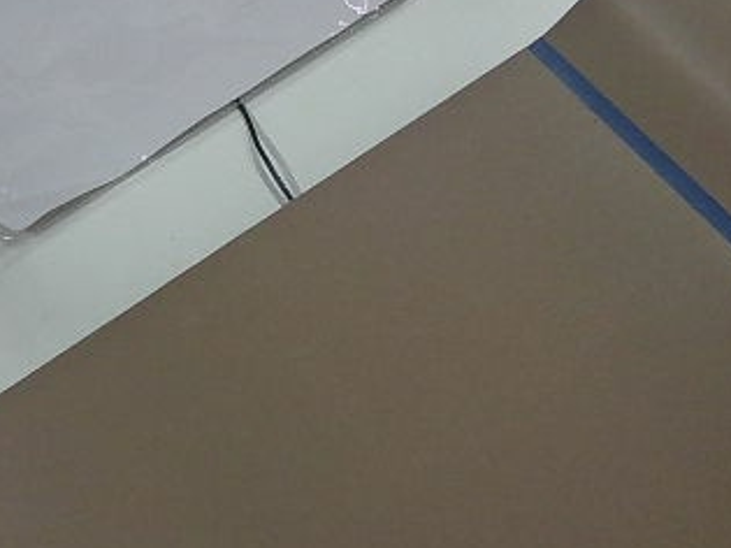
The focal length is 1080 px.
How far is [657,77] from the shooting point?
1.802ft

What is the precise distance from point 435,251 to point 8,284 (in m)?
0.317

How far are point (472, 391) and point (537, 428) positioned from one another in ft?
0.111

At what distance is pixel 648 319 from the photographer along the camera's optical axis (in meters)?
0.493

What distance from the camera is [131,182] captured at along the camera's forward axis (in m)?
0.720

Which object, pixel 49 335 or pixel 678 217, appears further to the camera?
pixel 49 335

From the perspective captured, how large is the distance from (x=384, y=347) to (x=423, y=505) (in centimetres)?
7.7

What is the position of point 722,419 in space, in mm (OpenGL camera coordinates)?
(152, -61, -466)

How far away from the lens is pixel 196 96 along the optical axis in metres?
0.738

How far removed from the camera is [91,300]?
26.88 inches

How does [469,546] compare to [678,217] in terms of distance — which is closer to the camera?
[469,546]

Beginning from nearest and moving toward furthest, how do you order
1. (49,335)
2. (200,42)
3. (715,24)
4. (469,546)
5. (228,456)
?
1. (469,546)
2. (228,456)
3. (715,24)
4. (49,335)
5. (200,42)

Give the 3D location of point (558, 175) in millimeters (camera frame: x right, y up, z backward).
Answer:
(96, 49, -537)

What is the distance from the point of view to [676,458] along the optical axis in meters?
0.463

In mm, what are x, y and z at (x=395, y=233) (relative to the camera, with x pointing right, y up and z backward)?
(15, 21, -543)

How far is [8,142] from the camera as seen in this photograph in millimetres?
755

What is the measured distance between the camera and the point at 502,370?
1.634ft

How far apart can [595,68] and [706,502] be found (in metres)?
0.229

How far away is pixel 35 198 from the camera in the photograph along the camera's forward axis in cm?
72.7

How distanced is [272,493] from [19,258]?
0.995ft

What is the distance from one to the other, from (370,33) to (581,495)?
1.269ft

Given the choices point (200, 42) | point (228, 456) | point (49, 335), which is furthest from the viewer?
point (200, 42)
